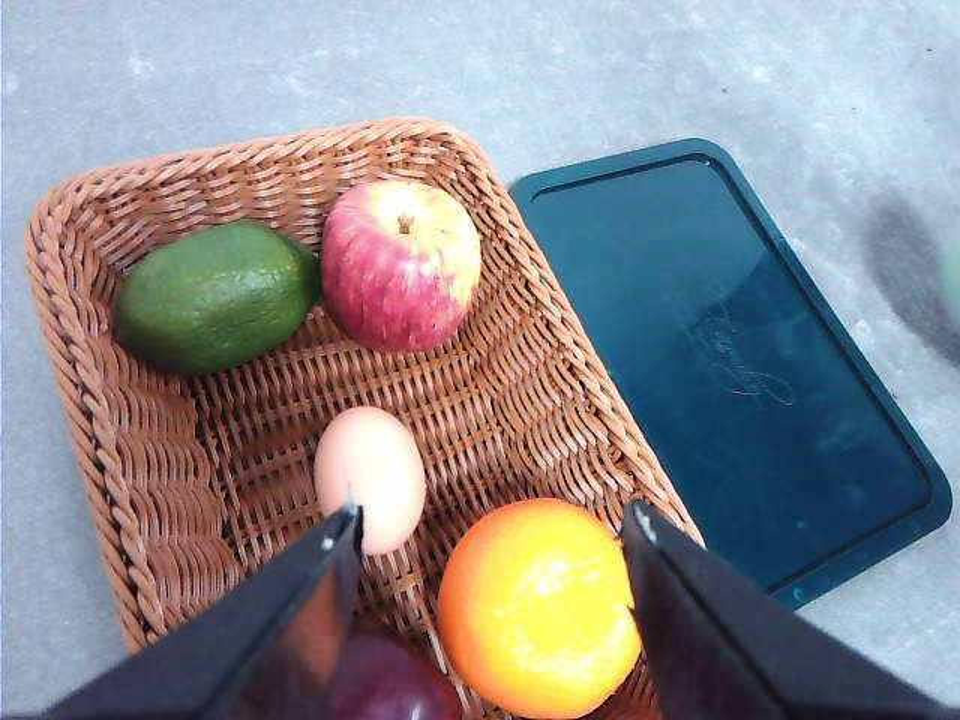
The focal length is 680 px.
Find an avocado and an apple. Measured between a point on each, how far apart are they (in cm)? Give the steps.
Avocado: at (215, 294), depth ≈ 27.1 cm
Apple: at (401, 266), depth ≈ 27.5 cm
Gap across the image ≈ 7.4 cm
Depth gap = 27.5 - 27.1 = 0.4 cm
Straight-line distance = sqrt(gap across the image^2 + depth gap^2) = sqrt(7.4^2 + 0.4^2) = 7.4 cm
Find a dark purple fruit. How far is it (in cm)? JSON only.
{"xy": [387, 683], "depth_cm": 21.8}
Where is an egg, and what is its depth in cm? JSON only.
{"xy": [371, 474], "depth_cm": 26.4}
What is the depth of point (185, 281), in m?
0.27
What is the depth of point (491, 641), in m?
0.24
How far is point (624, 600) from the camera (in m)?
0.24
